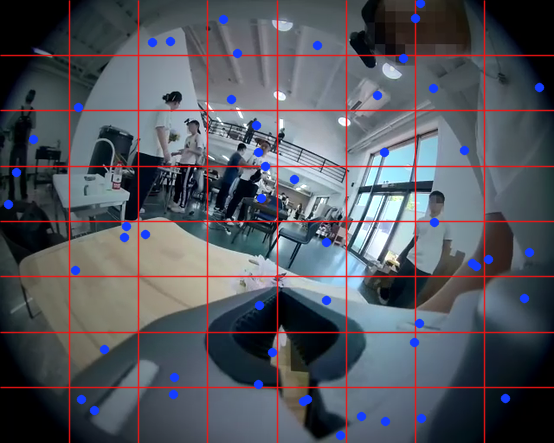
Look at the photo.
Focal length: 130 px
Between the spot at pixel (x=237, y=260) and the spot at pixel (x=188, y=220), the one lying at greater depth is the spot at pixel (x=188, y=220).
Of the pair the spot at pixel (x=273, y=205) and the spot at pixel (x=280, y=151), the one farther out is the spot at pixel (x=280, y=151).
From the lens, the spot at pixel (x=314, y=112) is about 5.09 m away.
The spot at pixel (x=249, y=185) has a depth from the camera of 2.19 m.
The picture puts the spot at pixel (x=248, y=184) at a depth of 2.18 m.
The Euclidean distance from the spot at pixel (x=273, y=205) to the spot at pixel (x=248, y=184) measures 0.57 m.
